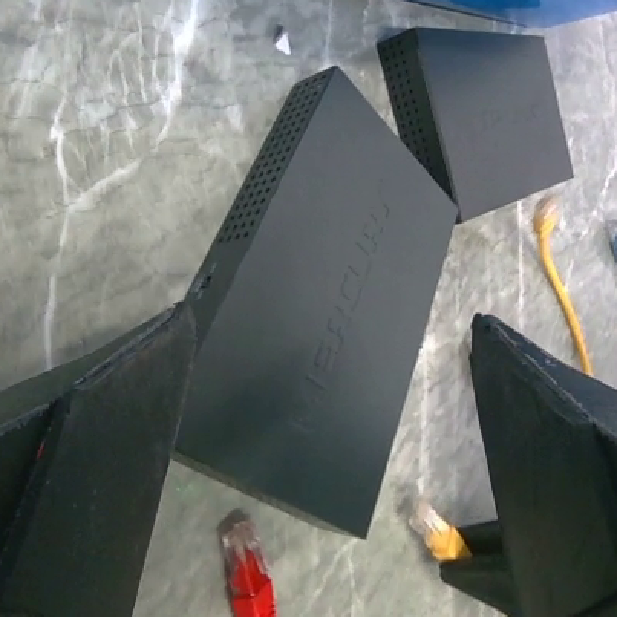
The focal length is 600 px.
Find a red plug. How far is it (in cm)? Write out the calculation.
Location: (245, 570)
Opposite edges: (226, 567), (263, 562)
Size in pixels = √((263 − 226)² + (567 − 562)²) = 37 px
Actual size ≈ 1.3 cm
Distance = focal length × actual size / size in pixels = 600 × 1.3 / 37 = 21.1 cm
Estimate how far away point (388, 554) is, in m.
0.268
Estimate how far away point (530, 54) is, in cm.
38.6
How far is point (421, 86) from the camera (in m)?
0.294
